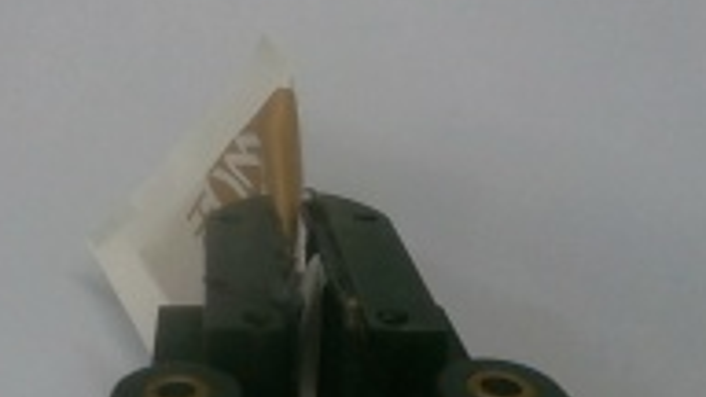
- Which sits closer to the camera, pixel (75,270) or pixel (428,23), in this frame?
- Pixel (75,270) is nearer.
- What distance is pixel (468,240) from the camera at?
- That's 6.3 inches.
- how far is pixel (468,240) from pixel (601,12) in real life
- I get 3.0 inches.
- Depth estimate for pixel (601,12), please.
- About 8.0 inches from the camera.
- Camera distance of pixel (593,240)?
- About 6.3 inches.
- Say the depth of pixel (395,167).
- The depth is 6.6 inches.
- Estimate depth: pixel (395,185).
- 6.5 inches, roughly.
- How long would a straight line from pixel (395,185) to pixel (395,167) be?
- Close to 0.2 inches.
